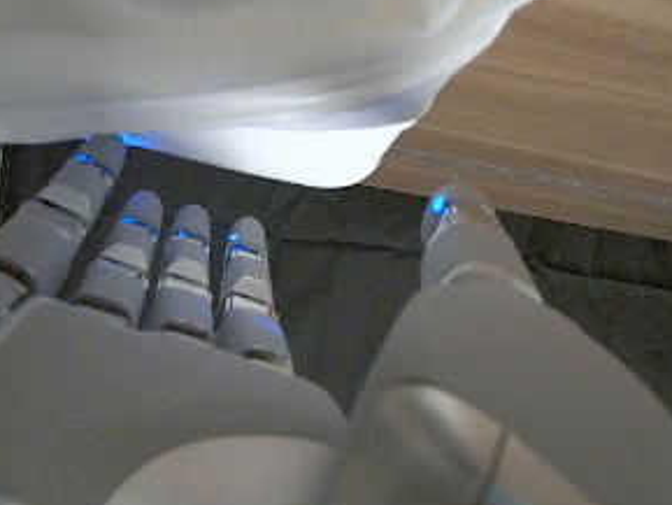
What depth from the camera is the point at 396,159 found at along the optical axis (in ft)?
1.436

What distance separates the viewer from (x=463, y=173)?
46.3 cm

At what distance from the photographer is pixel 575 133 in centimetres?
28.4

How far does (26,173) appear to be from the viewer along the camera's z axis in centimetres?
64.8

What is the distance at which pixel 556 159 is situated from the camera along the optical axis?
13.93 inches

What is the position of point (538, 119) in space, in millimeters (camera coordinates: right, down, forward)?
(100, -62, 267)

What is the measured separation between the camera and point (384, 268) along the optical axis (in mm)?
783

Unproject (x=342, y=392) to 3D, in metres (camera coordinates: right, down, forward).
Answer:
(0.006, 0.193, 0.806)

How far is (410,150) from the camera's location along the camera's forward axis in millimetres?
390

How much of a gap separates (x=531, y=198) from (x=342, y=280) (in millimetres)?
297

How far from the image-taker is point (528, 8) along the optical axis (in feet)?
0.502

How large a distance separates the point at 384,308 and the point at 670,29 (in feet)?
2.143

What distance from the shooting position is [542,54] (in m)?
0.187

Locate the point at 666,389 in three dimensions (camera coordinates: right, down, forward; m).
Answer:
(0.541, 0.206, 0.944)

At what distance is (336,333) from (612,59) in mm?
635
